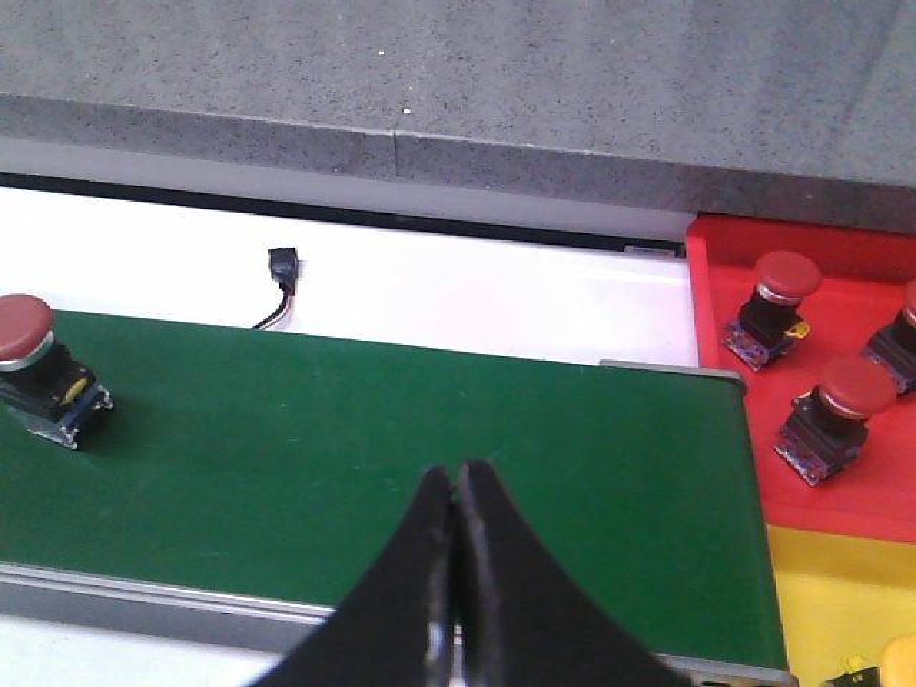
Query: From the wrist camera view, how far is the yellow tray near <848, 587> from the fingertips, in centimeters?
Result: I estimate 34.4 centimeters.
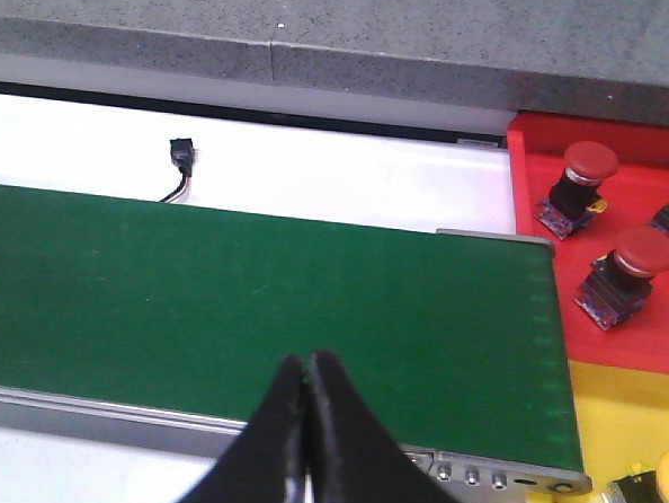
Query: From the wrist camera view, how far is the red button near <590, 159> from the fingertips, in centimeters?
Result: I estimate 37.0 centimeters.
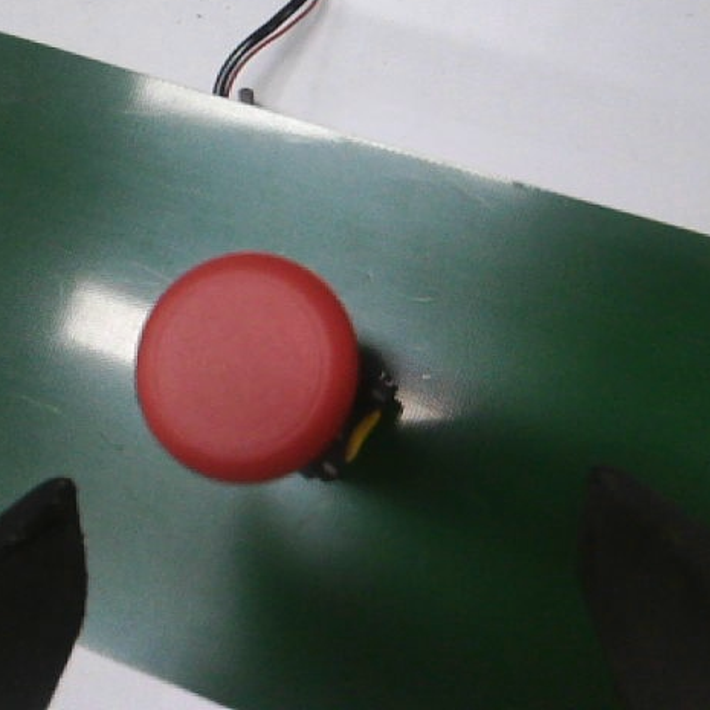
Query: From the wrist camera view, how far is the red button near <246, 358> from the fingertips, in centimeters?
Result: I estimate 3.2 centimeters.
